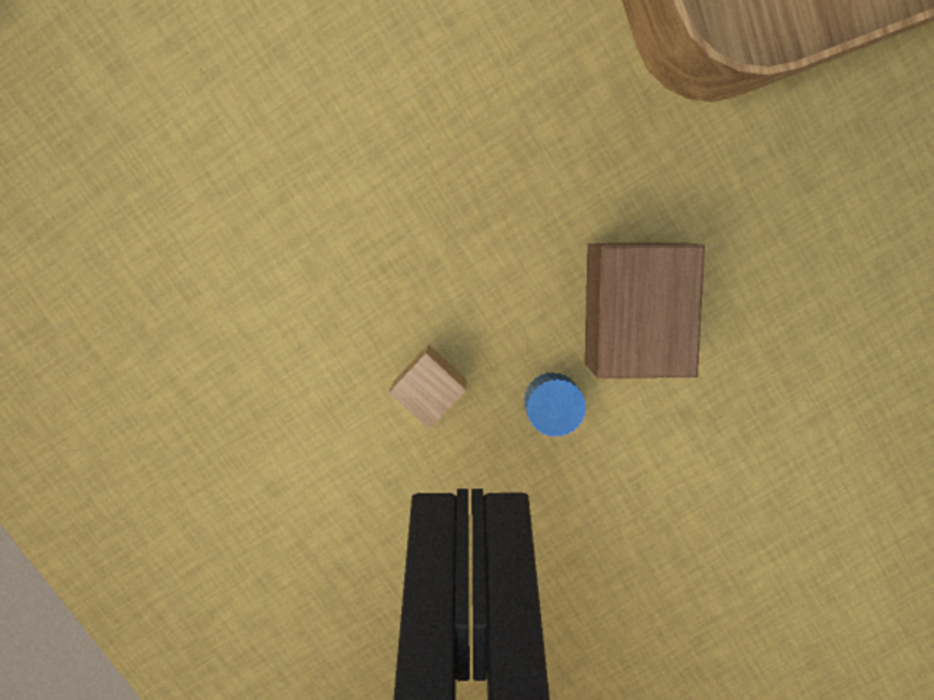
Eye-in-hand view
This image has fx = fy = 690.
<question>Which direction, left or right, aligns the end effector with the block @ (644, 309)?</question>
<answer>Right</answer>
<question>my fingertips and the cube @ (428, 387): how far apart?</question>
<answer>Approx. 138 millimeters</answer>
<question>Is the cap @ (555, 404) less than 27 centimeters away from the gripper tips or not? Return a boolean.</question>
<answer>True</answer>
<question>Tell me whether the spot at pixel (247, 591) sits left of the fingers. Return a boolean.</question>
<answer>True</answer>
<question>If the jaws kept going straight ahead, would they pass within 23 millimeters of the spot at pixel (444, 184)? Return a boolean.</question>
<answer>True</answer>
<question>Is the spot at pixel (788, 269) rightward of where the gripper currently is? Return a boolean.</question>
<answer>True</answer>
